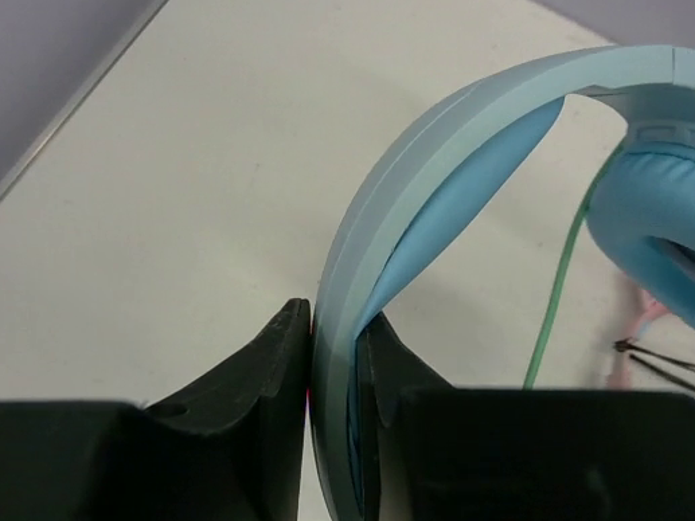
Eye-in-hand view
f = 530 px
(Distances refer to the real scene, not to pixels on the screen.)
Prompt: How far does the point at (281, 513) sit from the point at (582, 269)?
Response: In the real scene, the point at (582, 269) and the point at (281, 513) are separated by 0.443m, point to point.

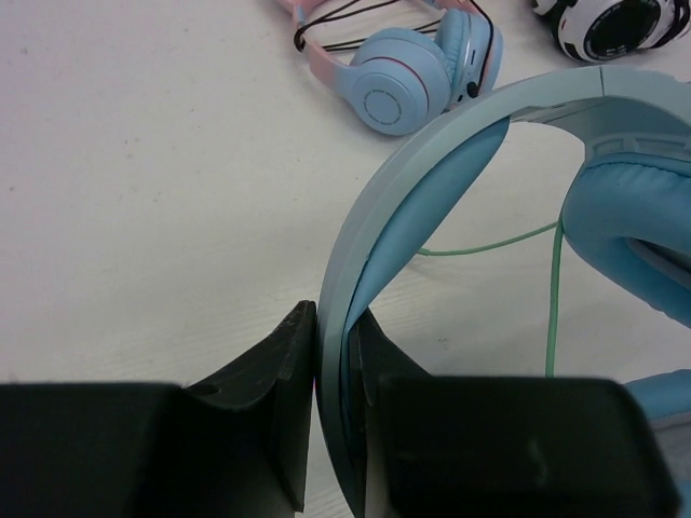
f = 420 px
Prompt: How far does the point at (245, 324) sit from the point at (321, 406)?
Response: In the real scene, the point at (321, 406) and the point at (245, 324) are separated by 0.197m, point to point.

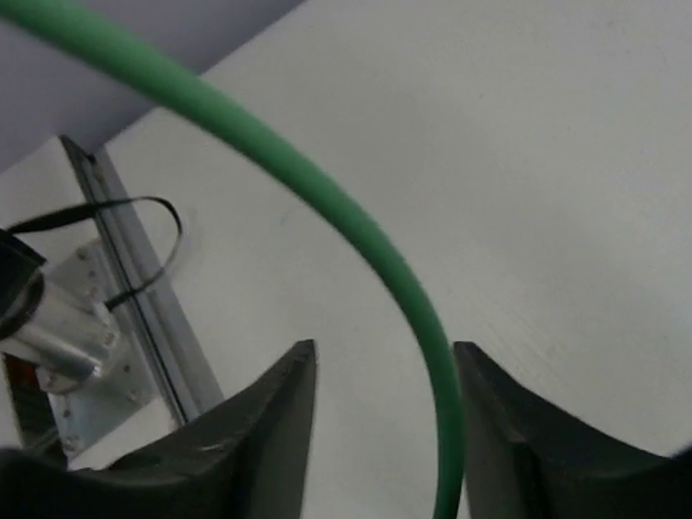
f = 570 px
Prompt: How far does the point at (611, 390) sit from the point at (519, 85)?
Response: In the real scene, the point at (519, 85) and the point at (611, 390) are separated by 0.277m, point to point.

